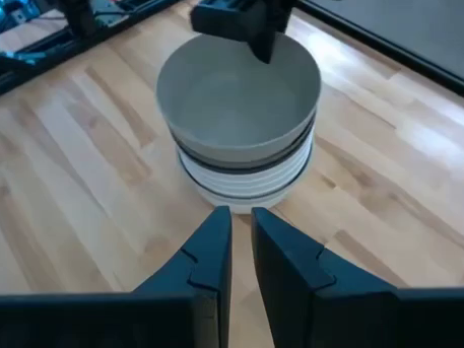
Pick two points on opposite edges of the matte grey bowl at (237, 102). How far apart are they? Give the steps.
Real size ≈ 15.5 cm
Opposite edges: (158, 101), (318, 96)
Size in the image = √((318 − 158)² + (101 − 96)²) = 160 px
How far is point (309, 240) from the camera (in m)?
0.081
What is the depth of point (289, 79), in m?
0.352
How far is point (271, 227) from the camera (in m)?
0.089
